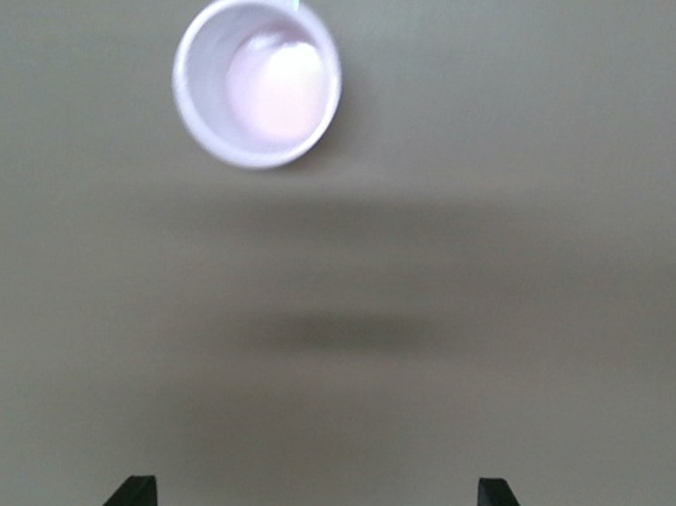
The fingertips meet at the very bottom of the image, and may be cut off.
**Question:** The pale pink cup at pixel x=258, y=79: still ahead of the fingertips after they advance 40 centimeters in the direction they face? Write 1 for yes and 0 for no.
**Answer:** 0

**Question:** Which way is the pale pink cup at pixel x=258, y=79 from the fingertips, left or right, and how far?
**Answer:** Close to 5.4 centimeters left.

